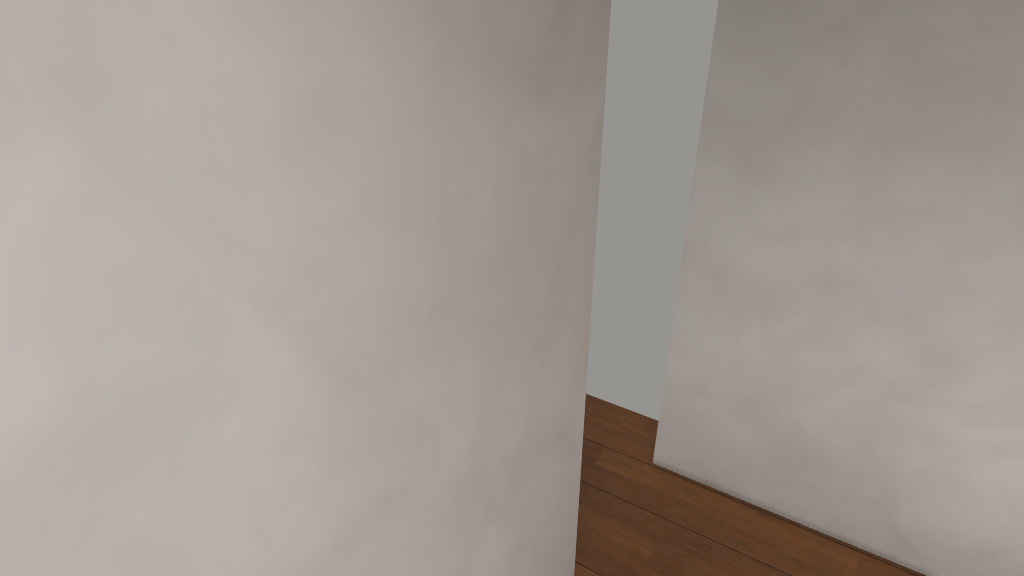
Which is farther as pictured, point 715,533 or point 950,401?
point 715,533

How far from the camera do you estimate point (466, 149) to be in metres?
1.068

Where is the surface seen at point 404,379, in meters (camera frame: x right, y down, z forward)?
(-0.192, 0.164, 1.087)

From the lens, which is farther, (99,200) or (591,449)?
(591,449)

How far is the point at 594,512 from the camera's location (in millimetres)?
2834

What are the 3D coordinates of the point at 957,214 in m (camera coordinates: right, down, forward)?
(1.428, -0.236, 1.949)

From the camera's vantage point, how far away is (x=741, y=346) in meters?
2.558

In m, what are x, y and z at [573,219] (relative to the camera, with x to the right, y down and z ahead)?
(0.154, -0.172, 1.524)

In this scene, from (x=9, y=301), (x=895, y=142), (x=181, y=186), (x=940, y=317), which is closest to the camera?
(x=9, y=301)

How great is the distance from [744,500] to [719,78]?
1.932 metres

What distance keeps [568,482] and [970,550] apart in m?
1.696

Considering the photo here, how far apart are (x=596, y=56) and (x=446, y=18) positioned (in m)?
0.562

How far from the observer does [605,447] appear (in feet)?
10.509

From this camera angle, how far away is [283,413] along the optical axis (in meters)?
0.861

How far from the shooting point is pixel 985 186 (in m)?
1.879

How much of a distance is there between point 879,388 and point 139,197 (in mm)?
2505

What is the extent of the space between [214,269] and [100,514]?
0.963ft

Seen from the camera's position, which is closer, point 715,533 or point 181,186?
point 181,186

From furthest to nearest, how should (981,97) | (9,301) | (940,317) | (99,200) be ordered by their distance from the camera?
(940,317) > (981,97) > (99,200) > (9,301)

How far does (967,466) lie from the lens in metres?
2.260

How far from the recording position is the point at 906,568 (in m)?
2.566

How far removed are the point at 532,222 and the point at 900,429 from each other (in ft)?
6.194

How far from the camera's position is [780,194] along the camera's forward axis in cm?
221.8
